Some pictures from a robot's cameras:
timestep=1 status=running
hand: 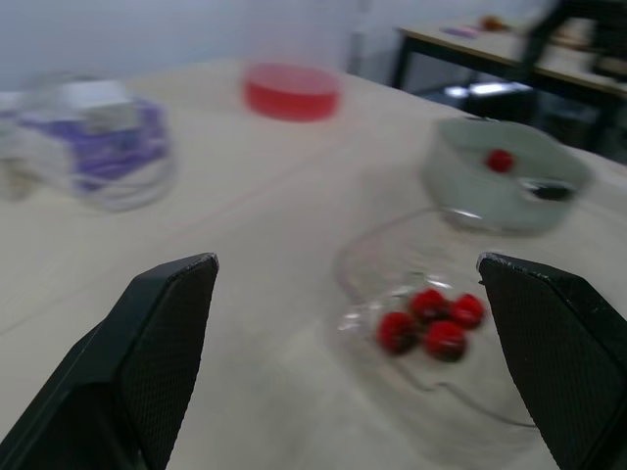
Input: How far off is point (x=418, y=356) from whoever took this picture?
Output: About 28.7 centimetres from the camera.
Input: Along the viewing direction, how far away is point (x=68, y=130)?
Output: 36.8 centimetres from the camera.
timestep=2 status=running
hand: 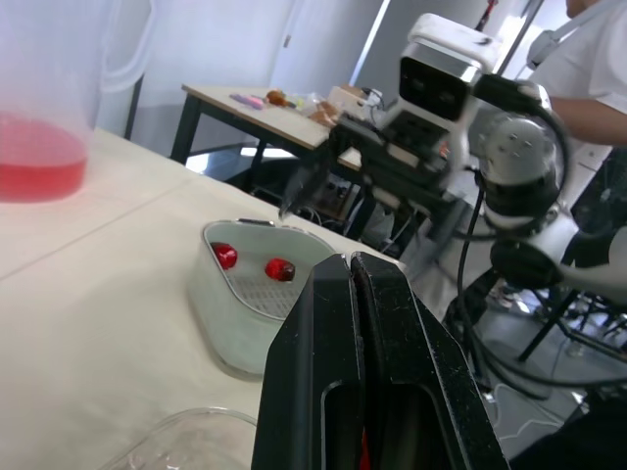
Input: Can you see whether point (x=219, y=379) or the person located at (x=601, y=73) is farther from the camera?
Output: The person located at (x=601, y=73) is the farther one.
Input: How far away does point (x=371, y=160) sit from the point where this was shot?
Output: Roughly 25.5 centimetres from the viewpoint.
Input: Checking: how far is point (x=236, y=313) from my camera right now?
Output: Point (x=236, y=313) sits about 29.8 centimetres away.
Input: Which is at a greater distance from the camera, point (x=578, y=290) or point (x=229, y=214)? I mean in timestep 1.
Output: The farther one is point (x=229, y=214).
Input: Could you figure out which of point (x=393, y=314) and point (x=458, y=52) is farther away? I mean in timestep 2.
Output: Point (x=458, y=52) sits farther back.
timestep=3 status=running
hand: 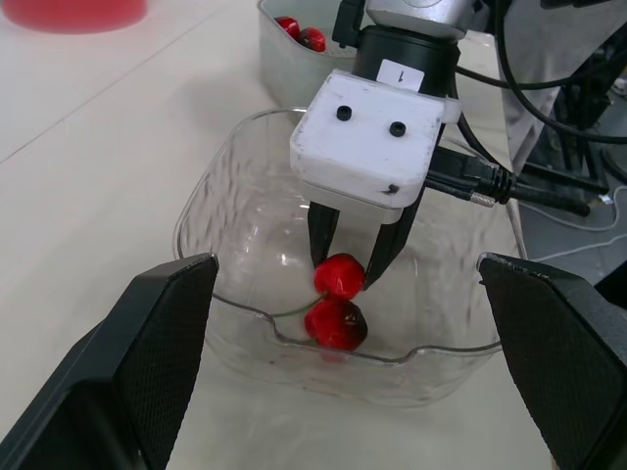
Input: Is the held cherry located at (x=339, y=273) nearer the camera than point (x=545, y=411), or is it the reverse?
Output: I'd say point (x=545, y=411).
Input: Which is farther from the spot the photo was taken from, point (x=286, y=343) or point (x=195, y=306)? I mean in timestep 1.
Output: That's point (x=286, y=343).
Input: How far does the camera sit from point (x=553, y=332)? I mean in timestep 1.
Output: I'd estimate 7.2 centimetres.
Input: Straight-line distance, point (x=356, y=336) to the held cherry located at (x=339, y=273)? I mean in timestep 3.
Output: That's roughly 3.5 centimetres.
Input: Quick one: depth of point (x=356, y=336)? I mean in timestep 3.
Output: Close to 20.1 centimetres.
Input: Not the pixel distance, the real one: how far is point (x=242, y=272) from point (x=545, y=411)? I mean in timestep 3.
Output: 18.9 centimetres or so.
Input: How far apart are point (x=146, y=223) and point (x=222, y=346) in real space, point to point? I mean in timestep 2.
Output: That's roughly 23.3 centimetres.
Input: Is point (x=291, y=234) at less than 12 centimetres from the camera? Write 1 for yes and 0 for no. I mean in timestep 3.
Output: 0
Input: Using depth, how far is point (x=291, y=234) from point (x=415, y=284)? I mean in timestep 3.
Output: Estimated: 8.9 centimetres.
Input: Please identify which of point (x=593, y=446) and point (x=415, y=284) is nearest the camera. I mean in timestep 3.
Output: The nearer one is point (x=593, y=446).
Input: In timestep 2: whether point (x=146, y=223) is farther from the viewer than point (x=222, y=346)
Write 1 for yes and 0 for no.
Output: 1
